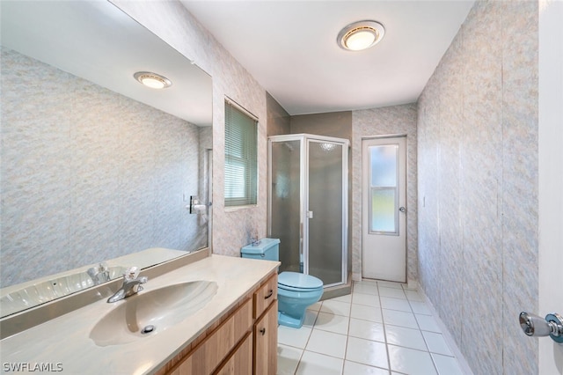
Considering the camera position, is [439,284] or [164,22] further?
[439,284]

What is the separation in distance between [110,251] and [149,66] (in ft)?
3.28

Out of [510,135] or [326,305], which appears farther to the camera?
[326,305]

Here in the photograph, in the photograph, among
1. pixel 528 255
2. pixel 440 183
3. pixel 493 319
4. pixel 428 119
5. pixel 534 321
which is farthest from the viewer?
pixel 428 119

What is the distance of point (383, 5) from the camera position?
55.6 inches

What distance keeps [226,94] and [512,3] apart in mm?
1736

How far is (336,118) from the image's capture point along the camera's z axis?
3.34 meters

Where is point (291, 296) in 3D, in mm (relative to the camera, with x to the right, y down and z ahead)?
(91, 973, 1986)

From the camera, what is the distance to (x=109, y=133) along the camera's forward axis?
40.2 inches

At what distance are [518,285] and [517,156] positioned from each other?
57cm

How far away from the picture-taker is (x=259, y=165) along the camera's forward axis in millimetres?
2484

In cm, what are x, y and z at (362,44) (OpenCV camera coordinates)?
(64, -112, 174)

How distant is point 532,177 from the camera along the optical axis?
0.88 meters

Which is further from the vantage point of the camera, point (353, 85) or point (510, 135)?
point (353, 85)

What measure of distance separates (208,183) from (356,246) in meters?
2.47

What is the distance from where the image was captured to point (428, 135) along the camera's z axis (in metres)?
2.39

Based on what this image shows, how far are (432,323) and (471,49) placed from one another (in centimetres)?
232

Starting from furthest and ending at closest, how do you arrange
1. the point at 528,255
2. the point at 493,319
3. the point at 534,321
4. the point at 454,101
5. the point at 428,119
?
the point at 428,119 > the point at 454,101 > the point at 493,319 > the point at 528,255 > the point at 534,321

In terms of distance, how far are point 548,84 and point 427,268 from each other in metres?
2.46

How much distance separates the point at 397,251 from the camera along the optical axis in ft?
10.4

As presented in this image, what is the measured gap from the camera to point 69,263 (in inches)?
34.9

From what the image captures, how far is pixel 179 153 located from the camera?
144cm

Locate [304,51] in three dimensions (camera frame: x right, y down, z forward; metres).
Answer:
(0.20, -1.16, 1.90)
